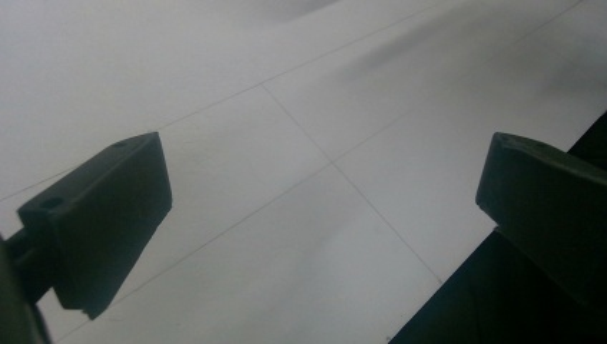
Tell me if the spot at pixel [550, 73] is beyond 50 centimeters from the camera. True or false? False.
Is the spot at pixel [193, 295] further away from the camera than the spot at pixel [533, 161]? True or false? True.
Determine the additional camera distance of the spot at pixel [513, 101] over the spot at pixel [402, 221]. Measure in centimeters. Just the number. 7.7
Work out how far the spot at pixel [513, 211] is from the camera's viewpoint. Measure in centimeters. Just the number. 7.9
What's the depth of the spot at pixel [361, 230] in this frame? Measure in centimeters. Just the number. 20.7
what's the real distance the spot at pixel [513, 211] to the spot at pixel [361, 230]
Measure in centimeters. Just the number. 13.2
